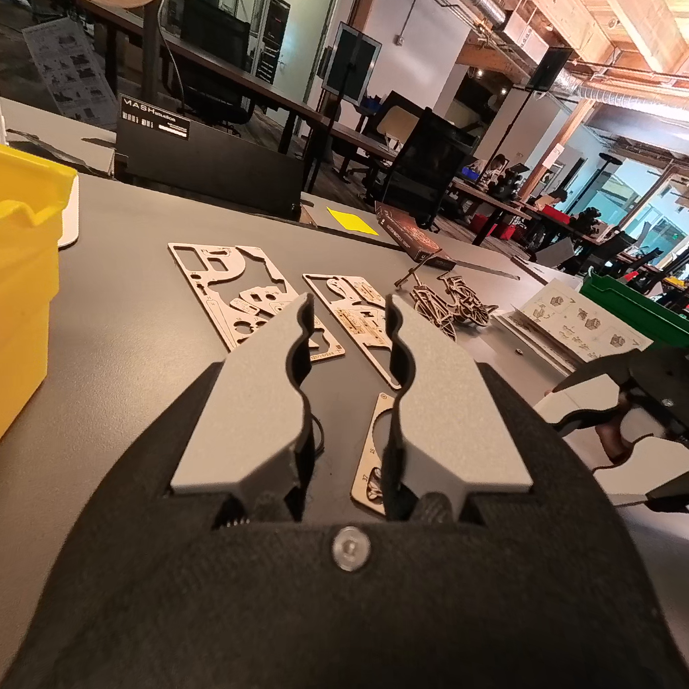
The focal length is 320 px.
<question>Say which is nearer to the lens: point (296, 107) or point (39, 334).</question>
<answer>Point (39, 334)</answer>
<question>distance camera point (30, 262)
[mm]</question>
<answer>110 millimetres</answer>
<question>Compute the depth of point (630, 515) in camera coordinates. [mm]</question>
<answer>259 millimetres</answer>
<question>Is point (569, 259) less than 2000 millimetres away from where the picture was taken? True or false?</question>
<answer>False</answer>
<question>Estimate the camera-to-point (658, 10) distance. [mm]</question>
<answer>3737 millimetres</answer>
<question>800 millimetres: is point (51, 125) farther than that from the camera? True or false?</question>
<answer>False</answer>
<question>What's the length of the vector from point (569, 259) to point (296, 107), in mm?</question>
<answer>4004 millimetres</answer>
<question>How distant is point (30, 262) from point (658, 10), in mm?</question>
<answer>6922 millimetres</answer>
